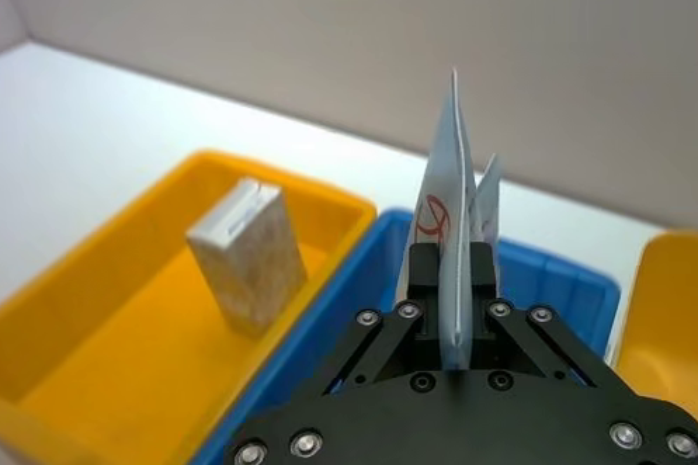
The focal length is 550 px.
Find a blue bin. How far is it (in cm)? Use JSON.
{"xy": [583, 295], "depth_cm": 37.5}
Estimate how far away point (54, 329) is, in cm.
38.3
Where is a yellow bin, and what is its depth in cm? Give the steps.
Position in the image: (111, 363)
Edges: (39, 463), (253, 161)
Apparent span = sqrt((253 - 39)^2 + (463 - 161)^2) = 370 px
Real span ≈ 24.5 cm
Depth = focal length * real span / apparent span = 550 * 24.5 / 370 = 36.4 cm
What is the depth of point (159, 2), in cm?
59.6
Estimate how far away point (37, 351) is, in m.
0.38
